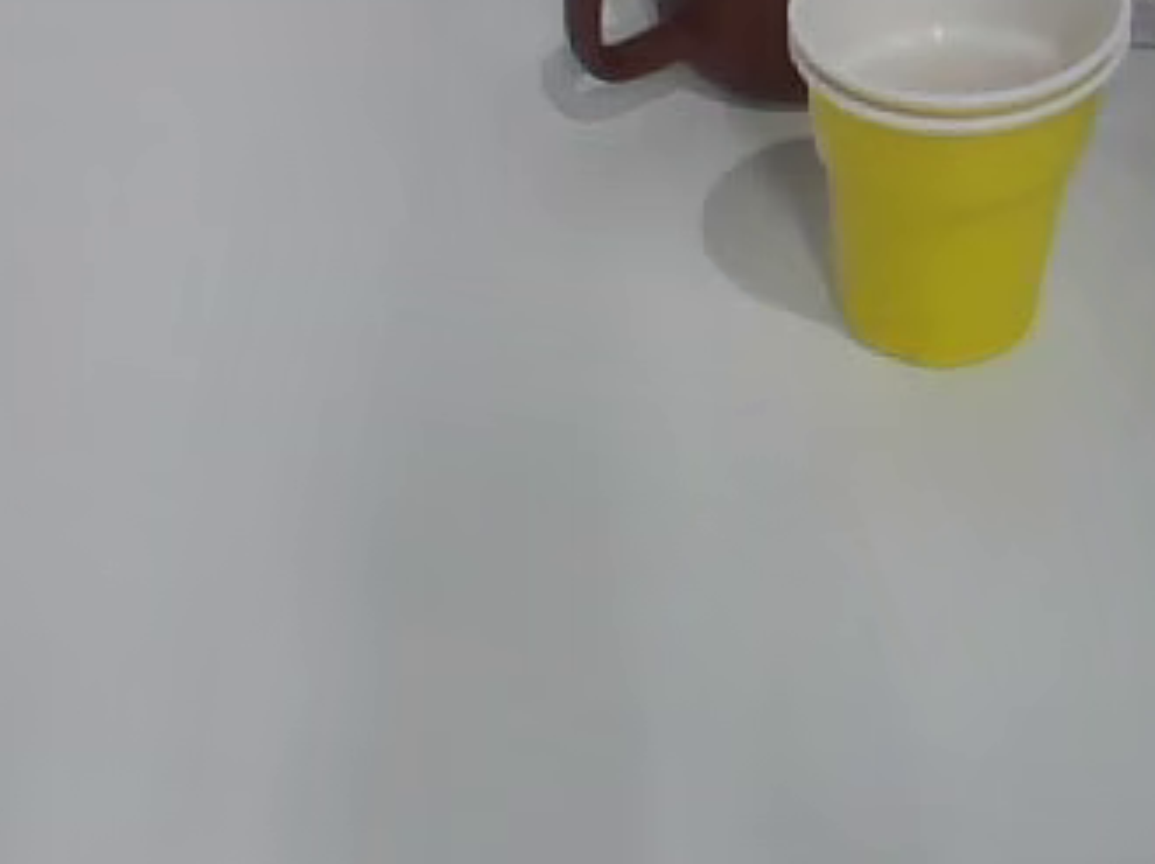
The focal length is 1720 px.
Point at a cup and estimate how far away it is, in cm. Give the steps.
Pixel: (960, 131)
Edge pixels: (817, 138), (1090, 138)
Size in pixels = 1090 − 817 = 273 px
Physical size ≈ 5.7 cm
Depth = focal length × physical size ÷ size in pixels = 1720 × 5.7 ÷ 273 = 35.9 cm
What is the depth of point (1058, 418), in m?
0.393
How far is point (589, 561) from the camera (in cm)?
37.6
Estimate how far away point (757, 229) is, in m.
0.448
